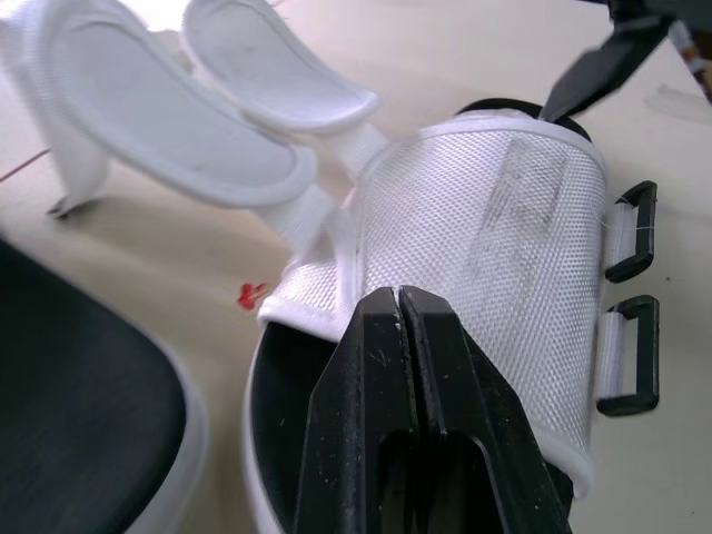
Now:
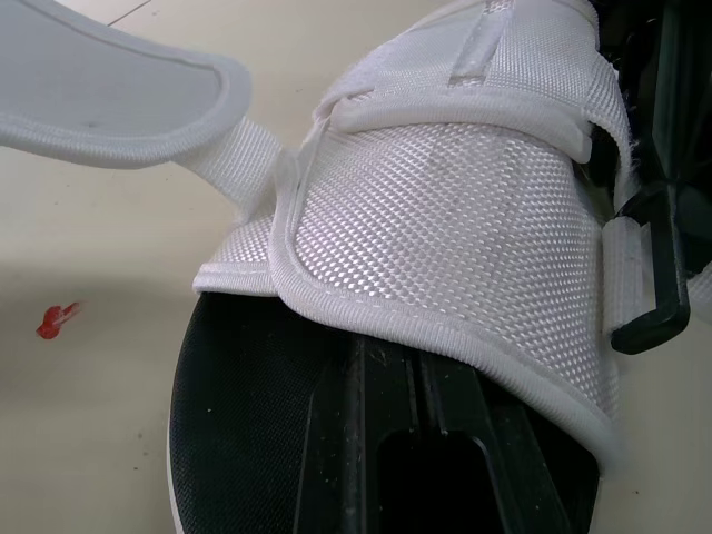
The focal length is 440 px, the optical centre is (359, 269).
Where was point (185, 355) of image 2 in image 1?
on the gripper
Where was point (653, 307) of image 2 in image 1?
on the gripper
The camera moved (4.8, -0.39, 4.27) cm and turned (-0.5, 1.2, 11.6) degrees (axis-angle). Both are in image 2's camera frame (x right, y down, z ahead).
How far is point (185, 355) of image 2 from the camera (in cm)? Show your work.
Match in image 1: it moves with the camera, so can't triangulate
Estimated depth ≈ 10.0 cm
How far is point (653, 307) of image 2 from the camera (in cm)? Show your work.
Match in image 1: it moves with the camera, so can't triangulate
Estimated depth ≈ 8.3 cm
